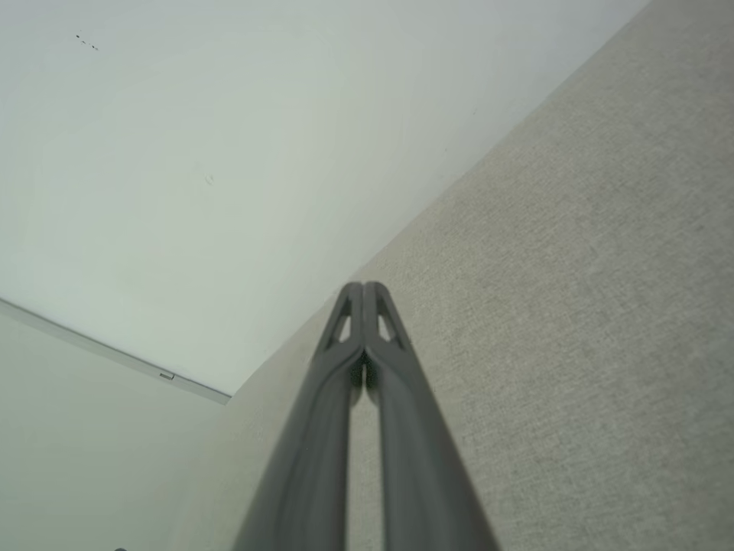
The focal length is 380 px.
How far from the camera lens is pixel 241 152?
63.2 cm

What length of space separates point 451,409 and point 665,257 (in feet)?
0.484

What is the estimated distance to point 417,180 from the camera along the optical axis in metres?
0.643

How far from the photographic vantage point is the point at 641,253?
0.197m

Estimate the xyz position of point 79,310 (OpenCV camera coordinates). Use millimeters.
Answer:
(-727, 88, 913)

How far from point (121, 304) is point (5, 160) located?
0.377 meters

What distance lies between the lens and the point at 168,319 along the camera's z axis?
913 millimetres

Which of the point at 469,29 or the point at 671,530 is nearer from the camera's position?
the point at 671,530

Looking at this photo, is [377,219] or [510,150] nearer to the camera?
[510,150]

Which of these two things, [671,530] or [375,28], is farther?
[375,28]

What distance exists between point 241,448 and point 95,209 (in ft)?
1.843

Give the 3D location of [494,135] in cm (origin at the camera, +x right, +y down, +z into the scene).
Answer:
(20.1, -22.2, 58.9)

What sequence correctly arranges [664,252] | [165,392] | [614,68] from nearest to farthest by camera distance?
[664,252] → [614,68] → [165,392]

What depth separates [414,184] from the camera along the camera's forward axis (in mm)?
650

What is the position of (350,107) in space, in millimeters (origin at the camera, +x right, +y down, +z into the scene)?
(-26, -263, 576)

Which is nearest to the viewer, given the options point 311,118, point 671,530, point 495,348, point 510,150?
point 671,530

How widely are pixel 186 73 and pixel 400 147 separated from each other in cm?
35.2

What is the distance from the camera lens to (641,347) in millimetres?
175

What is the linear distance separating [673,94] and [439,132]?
381 mm

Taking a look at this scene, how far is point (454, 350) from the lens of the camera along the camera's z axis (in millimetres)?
271

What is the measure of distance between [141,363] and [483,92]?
3.552 ft

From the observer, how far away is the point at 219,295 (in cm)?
85.0

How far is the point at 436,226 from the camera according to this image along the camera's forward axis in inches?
16.07
